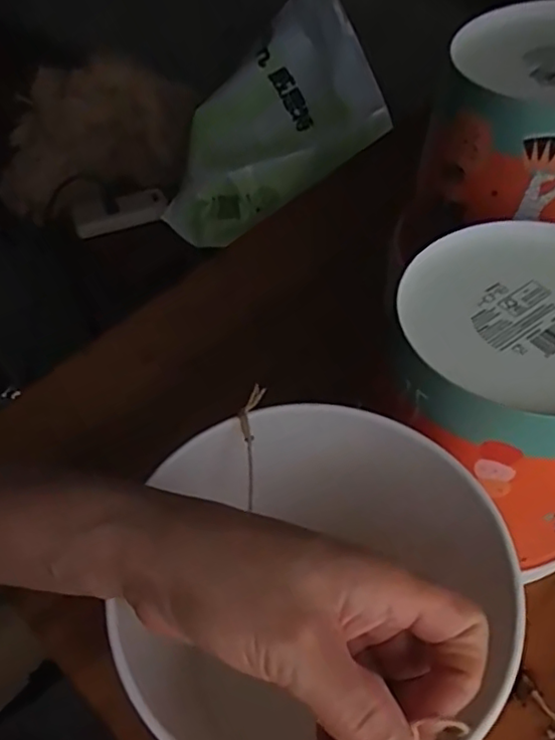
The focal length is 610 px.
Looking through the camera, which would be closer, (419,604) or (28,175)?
(419,604)

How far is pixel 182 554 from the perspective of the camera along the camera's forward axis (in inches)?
7.29

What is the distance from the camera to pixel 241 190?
2.852 ft

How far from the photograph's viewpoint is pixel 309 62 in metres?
0.799

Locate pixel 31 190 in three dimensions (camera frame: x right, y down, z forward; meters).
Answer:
(-0.423, -0.301, 1.047)

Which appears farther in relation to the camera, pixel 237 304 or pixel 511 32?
pixel 237 304

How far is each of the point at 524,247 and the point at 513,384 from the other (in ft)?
0.291

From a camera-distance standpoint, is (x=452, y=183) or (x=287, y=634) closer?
(x=287, y=634)

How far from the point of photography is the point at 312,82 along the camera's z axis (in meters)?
0.814

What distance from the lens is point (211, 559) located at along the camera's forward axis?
0.183 metres

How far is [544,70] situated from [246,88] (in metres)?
0.542

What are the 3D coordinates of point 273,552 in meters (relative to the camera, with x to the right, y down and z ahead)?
(-0.001, 0.059, 0.188)

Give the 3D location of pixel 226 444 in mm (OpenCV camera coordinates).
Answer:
(-25, 37, 289)

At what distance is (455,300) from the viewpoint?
316 millimetres

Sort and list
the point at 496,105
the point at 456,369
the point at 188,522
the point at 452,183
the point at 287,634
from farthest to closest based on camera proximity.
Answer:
1. the point at 452,183
2. the point at 496,105
3. the point at 456,369
4. the point at 188,522
5. the point at 287,634

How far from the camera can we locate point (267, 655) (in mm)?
173

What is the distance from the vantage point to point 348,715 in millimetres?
173

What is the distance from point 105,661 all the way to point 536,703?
247 mm

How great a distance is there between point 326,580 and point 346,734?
4.6cm

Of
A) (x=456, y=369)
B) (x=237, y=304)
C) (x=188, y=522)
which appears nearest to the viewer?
(x=188, y=522)

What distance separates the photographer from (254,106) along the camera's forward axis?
0.850 meters

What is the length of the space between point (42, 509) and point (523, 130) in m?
0.307

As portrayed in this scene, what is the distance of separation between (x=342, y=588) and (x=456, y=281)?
191 millimetres
